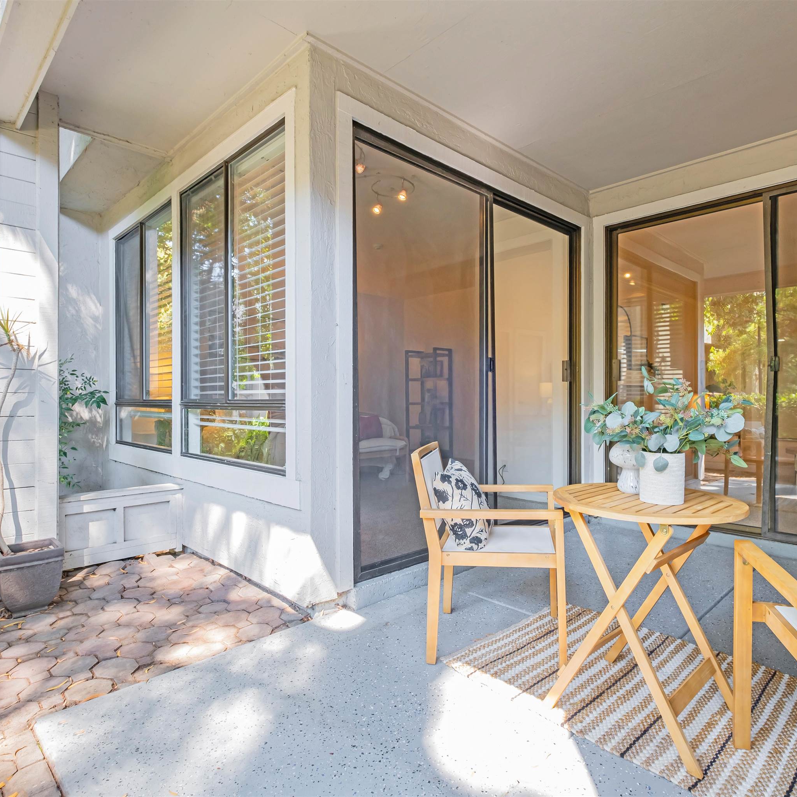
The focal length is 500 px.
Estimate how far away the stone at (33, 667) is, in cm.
184.5
